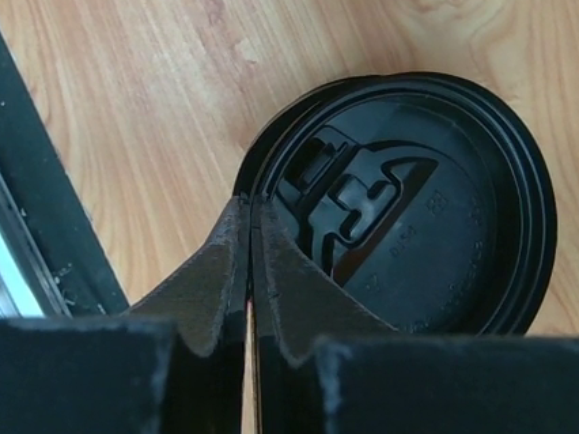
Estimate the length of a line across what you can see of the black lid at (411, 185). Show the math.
Actual span ~ 9.0 cm
Edges: (309, 94), (541, 300)
Apparent span = sqrt((541 - 309)**2 + (300 - 94)**2) = 310 px
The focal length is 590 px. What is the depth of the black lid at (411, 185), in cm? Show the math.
Distance from the camera = focal length * actual span / apparent span = 590 * 9.0 / 310 = 17.1 cm
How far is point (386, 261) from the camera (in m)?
0.17
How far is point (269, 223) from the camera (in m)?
0.12
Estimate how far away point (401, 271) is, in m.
0.17
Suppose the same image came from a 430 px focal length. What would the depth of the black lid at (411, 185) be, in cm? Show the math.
Distance from the camera = focal length * actual span / apparent span = 430 * 9.0 / 310 = 12.5 cm
